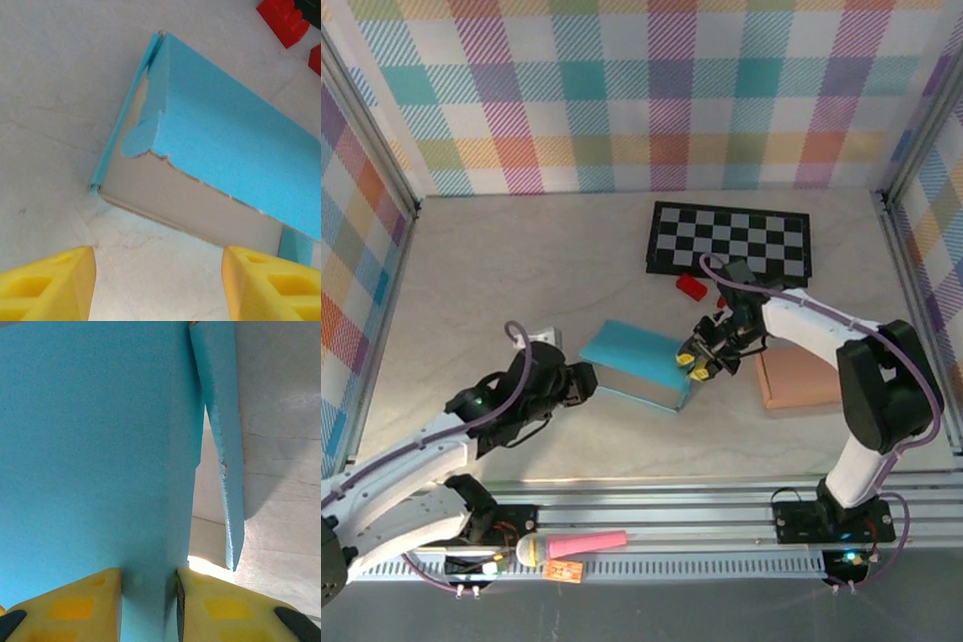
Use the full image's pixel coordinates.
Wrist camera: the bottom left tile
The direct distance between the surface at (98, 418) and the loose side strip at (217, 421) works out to 0.04m.
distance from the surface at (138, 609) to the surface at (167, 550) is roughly 0.03m
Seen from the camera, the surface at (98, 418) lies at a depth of 0.08m.
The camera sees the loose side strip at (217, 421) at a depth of 0.09m.
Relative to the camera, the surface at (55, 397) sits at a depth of 0.09m.
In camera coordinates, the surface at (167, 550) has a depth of 0.09m.
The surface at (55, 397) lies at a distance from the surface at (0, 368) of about 0.03m.
